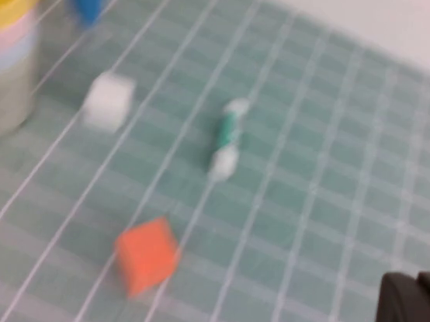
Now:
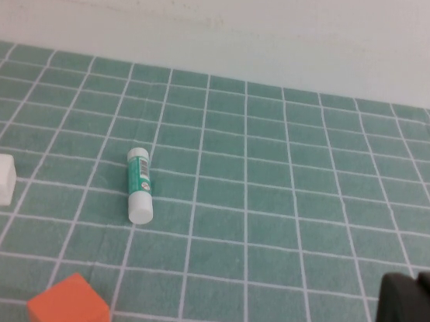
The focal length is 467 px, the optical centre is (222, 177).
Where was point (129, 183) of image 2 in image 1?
[219, 136]
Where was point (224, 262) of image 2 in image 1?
[279, 237]
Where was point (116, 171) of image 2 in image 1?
[209, 119]
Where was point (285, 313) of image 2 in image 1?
[316, 298]
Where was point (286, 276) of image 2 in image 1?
[328, 265]
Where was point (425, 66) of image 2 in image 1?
out of view
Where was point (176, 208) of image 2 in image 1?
[251, 172]
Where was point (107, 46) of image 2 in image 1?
out of view
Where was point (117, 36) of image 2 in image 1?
out of view
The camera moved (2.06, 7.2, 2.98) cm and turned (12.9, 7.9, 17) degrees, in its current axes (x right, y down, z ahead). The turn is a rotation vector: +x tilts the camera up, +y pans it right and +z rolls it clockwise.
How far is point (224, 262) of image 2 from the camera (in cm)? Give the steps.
Same point in image 1: (279, 237)
Lens distortion: small
With the camera's turn undone = (279, 237) rotated by (-12.9, -7.9, -17) degrees = (248, 335)
Shift in y = 335 − 262 = 73 px
Pixels from centre = 335 − 177 = 158 px
Depth = (focal length × move down − pixels from centre × move ahead) ÷ shift = (467 × 7.2 − 158 × 2.98) ÷ 73 = (3362.4 − 470.84) ÷ 73 = 2891.56 ÷ 73 = 39.6 cm
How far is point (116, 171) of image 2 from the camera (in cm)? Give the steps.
Same point in image 1: (209, 119)
Lens distortion: small
With the camera's turn undone = (209, 119) rotated by (-12.9, -7.9, -17) degrees = (144, 239)
Shift in y = 239 − 171 = 68 px
Pixels from centre = 239 − 177 = 62 px
Depth = (focal length × move down − pixels from centre × move ahead) ÷ shift = (467 × 7.2 − 62 × 2.98) ÷ 68 = (3362.4 − 184.76) ÷ 68 = 3177.64 ÷ 68 = 46.7 cm
